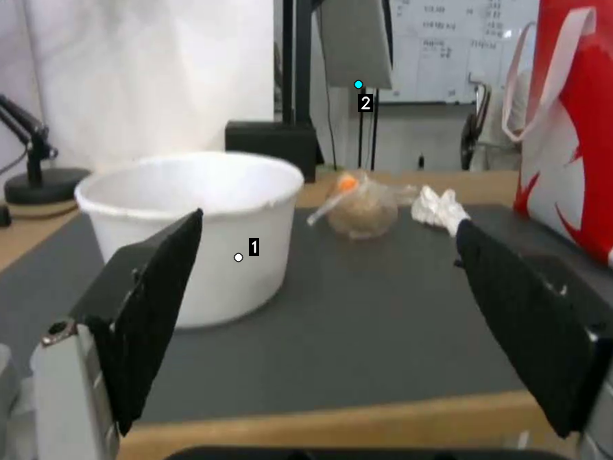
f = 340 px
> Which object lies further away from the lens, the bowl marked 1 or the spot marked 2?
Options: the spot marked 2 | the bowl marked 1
the spot marked 2
